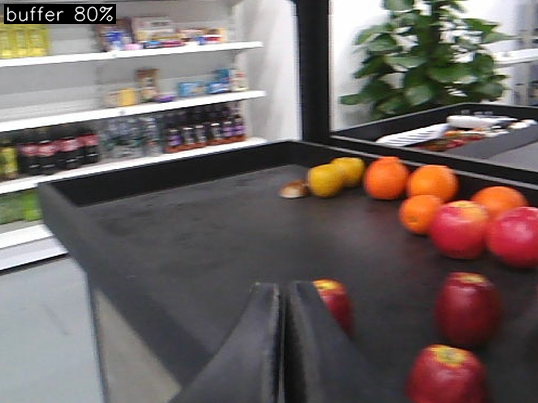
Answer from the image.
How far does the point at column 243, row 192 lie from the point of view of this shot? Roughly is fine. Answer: 1.3 m
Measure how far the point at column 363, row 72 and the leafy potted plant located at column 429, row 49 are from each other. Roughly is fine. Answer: 0.4 m
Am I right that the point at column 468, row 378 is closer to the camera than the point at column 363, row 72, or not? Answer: Yes
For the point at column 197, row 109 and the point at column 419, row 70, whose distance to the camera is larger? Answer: The point at column 197, row 109
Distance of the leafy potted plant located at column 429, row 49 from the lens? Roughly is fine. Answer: 2.8 m
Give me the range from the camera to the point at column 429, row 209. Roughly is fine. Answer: 0.9 m
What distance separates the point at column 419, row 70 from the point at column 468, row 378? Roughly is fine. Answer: 2.6 m
